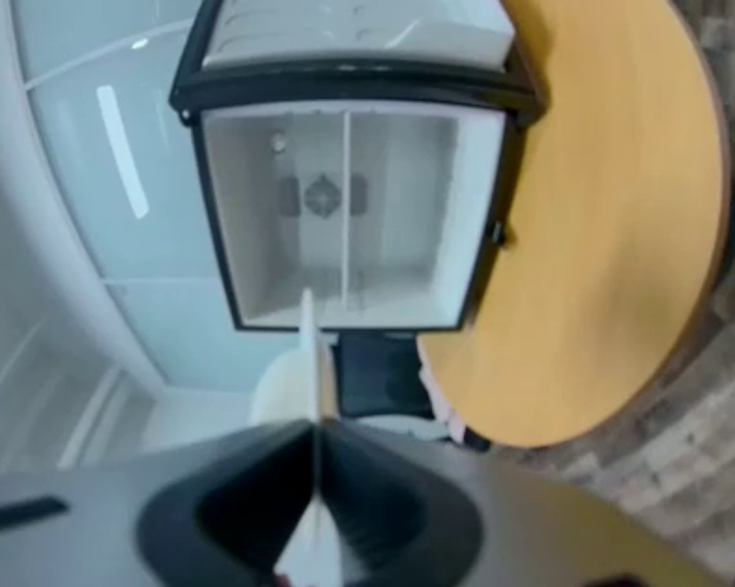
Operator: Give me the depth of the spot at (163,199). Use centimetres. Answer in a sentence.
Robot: Relative to the camera, the spot at (163,199) sits at a depth of 94.6 cm.
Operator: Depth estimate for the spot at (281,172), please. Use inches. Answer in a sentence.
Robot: The estimated depth of the spot at (281,172) from the camera is 21.1 in.
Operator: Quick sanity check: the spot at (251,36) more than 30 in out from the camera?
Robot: no
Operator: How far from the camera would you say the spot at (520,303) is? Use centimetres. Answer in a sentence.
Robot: The camera sees the spot at (520,303) at a depth of 40.5 cm.
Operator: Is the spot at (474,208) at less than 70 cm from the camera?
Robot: yes
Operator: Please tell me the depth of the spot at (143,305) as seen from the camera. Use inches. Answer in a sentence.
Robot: In camera coordinates, the spot at (143,305) has a depth of 51.1 in.
